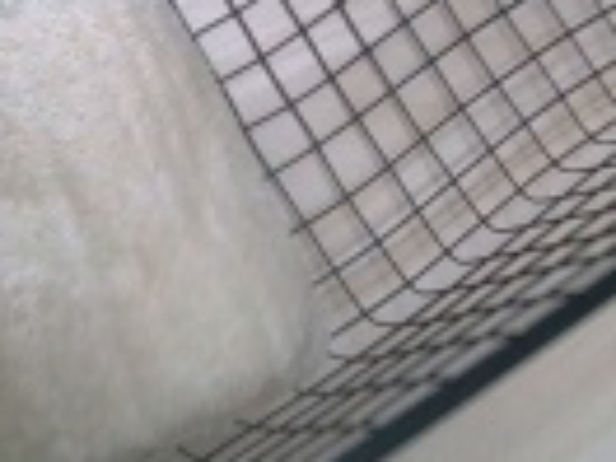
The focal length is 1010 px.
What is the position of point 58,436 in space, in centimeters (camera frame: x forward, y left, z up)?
(15.1, 3.8, -3.1)

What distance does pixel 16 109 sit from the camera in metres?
0.154

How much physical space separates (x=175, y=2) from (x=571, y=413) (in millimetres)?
135

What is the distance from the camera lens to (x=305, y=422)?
218 mm

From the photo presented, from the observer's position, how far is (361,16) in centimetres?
25.0

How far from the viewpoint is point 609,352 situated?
257 millimetres

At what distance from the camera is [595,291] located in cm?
16.0

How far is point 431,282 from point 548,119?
0.055m

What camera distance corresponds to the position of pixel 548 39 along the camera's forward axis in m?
0.267

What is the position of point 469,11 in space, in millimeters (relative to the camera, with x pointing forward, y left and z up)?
(261, -41, 56)

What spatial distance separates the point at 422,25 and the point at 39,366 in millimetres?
145

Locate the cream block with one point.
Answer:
(91, 235)

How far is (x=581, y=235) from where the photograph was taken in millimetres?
248

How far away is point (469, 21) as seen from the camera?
0.854ft
